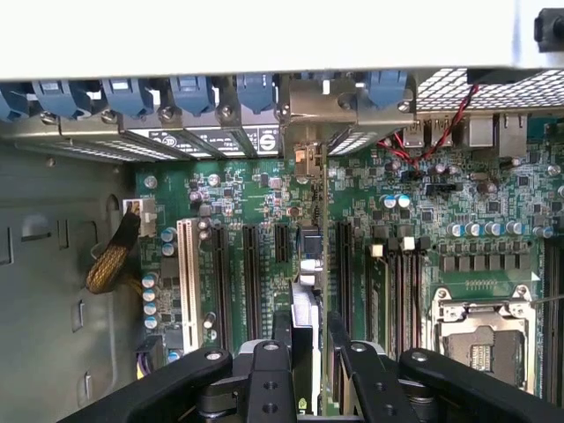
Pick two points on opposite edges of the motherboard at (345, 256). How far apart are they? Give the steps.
Actual size ≈ 27.3 cm
Edges: (140, 256), (545, 256)
Size in the image = 545 - 140 = 405 px
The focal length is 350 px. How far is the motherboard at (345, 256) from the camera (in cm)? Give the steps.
Distance from the camera = focal length × actual size / size in the image = 350 × 27.3 / 405 = 23.6 cm
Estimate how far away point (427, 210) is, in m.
0.231
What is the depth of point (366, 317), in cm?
23.6
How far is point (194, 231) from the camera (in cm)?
22.1
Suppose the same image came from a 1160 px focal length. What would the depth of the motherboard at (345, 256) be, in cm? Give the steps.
Distance from the camera = focal length × actual size / size in the image = 1160 × 27.3 / 405 = 78.2 cm
